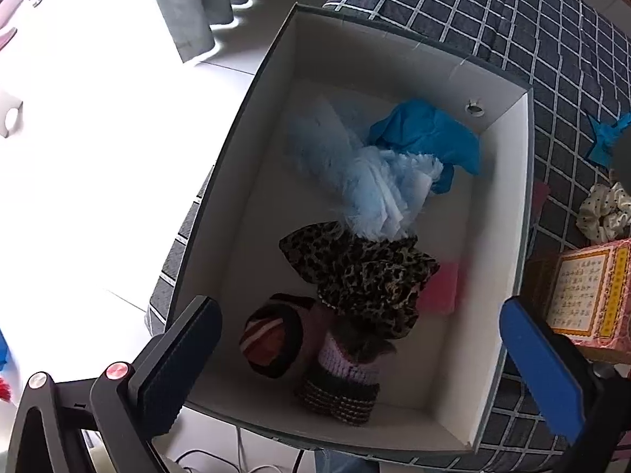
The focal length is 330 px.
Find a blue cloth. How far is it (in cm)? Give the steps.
Position in the image: (425, 136)
Edge pixels: (389, 114), (471, 174)
Size in the image = √((471 − 389)² + (174 − 114)²) = 102 px
True size ≈ 8.2 cm
Distance from the camera = focal length × true size ÷ size in the image = 330 × 8.2 ÷ 102 = 26.5 cm
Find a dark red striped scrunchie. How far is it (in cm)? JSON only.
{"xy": [271, 336], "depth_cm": 21.3}
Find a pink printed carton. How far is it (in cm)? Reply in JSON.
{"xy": [612, 295], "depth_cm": 16.3}
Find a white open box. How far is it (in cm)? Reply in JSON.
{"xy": [523, 182], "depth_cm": 22.0}
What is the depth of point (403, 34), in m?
0.228
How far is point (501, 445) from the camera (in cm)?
24.5
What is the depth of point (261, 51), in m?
0.922
